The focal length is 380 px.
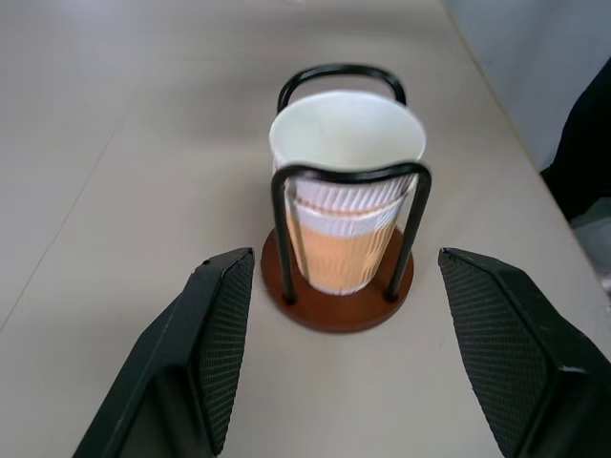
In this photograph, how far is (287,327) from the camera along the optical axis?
23.7 centimetres

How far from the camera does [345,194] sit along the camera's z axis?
15.3 cm

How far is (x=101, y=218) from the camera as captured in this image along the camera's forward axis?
0.29 meters

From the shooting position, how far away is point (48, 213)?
29.7 cm

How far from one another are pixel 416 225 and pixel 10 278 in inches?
10.91

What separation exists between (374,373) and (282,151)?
0.14 metres

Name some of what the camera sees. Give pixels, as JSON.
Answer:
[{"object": "wire cup holder", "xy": [335, 286]}]

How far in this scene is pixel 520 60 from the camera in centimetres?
87.9

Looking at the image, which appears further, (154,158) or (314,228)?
(154,158)

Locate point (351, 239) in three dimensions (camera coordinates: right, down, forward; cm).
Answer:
(2.2, 0.4, 18.1)

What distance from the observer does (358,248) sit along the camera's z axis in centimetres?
18.9

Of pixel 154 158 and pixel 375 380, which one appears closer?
pixel 375 380

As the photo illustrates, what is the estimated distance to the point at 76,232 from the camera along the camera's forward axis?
28.5 cm

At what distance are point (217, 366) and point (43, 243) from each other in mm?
276

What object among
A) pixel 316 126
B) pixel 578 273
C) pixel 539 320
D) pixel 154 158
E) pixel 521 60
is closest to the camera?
pixel 539 320

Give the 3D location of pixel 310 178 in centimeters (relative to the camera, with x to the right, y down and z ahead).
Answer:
(0.2, -2.0, 14.5)

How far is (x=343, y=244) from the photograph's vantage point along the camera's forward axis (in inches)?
7.24

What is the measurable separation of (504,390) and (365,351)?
15.9 cm
